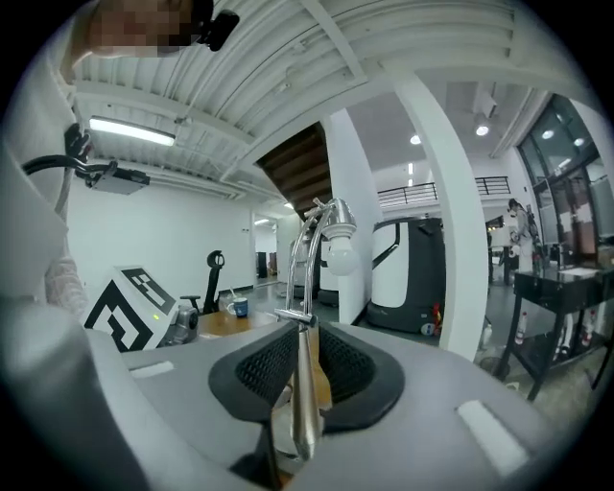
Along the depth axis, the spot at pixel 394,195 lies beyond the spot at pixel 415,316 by 3.67 m.
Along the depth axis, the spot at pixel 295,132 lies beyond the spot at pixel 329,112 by 0.27 m.
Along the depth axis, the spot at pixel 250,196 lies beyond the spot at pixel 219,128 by 1.89 m.
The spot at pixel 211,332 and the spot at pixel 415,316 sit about 1.39 m from each other.
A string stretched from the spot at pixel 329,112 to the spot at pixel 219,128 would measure 1.28 m.
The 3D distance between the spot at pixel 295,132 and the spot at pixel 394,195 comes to 4.57 m.
